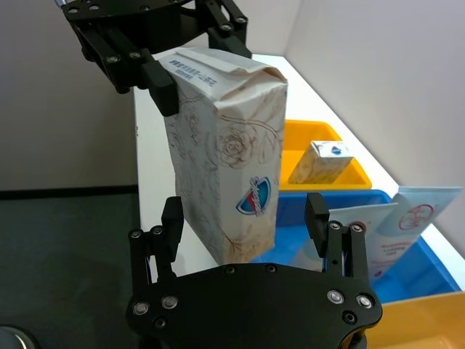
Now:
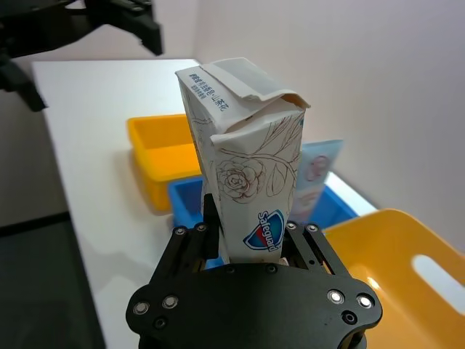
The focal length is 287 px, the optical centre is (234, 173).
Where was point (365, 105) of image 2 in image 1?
out of view
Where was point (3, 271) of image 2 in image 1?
[77, 226]
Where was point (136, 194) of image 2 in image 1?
hidden
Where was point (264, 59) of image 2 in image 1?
[364, 69]
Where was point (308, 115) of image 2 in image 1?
[405, 141]
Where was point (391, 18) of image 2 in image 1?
out of view
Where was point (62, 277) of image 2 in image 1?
[122, 244]
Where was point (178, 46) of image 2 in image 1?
[270, 42]
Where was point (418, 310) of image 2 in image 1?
out of view
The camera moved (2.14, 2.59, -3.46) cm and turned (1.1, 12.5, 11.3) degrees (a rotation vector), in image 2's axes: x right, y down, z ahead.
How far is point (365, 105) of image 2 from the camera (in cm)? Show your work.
Same point in image 1: out of view, so can't triangulate
Estimated depth ≈ 50.2 cm
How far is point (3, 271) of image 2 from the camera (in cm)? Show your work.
Same point in image 1: (77, 226)
Lens distortion: small
With the camera's turn undone = (77, 226) rotated by (-1.1, -12.5, -11.3) degrees = (0, 282)
Parallax in y = 282 - 271 = 11 px
Pixels from centre = 282 - 173 = 109 px
Depth = (focal length * move down - pixels from centre * move ahead) / parallax = (287 * 2.59 - 109 * (-3.46)) / 11 = (743.33 - (-377.14)) / 11 = 1120.47 / 11 = 101.9 cm
